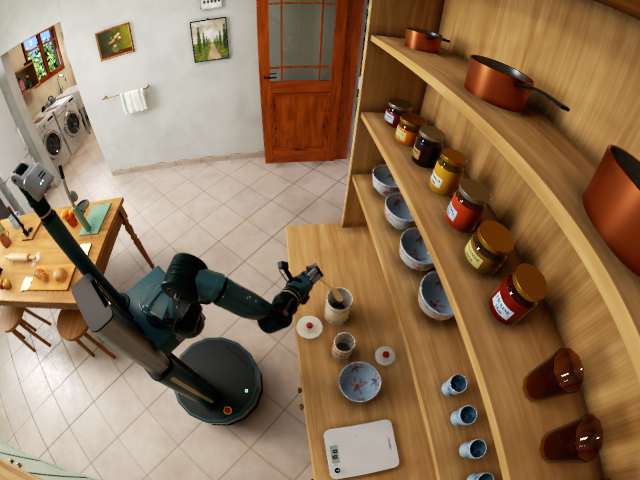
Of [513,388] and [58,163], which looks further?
[58,163]

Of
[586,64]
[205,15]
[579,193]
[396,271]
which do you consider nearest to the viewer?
[579,193]

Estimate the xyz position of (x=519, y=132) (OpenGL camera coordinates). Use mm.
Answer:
(286, 154, -330)

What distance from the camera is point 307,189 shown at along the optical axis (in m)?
2.881

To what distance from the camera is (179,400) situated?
1.337 metres

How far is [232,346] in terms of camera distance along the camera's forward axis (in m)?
1.586

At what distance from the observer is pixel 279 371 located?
1734mm

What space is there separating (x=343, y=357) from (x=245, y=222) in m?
1.881

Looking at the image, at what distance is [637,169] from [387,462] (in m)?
0.947

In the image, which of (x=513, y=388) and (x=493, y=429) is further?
(x=513, y=388)

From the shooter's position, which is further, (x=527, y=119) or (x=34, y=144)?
(x=34, y=144)

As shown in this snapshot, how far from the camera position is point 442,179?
0.608 m

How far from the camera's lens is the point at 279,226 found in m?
2.542

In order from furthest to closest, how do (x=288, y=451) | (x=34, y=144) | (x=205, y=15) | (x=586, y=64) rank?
(x=34, y=144) → (x=205, y=15) → (x=288, y=451) → (x=586, y=64)

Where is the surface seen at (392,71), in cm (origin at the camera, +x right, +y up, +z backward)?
(23.0, 53.6, -80.2)

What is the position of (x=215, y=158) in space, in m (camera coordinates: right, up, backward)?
(-1.206, 0.941, -3.133)

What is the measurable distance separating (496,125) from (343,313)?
77.3 cm

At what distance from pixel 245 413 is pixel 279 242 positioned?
4.613ft

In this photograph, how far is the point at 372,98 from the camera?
34.38 inches

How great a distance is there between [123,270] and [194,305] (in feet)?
6.380

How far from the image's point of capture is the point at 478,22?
20.26 inches

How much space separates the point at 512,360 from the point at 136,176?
3752mm

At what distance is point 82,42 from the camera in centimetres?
170.6
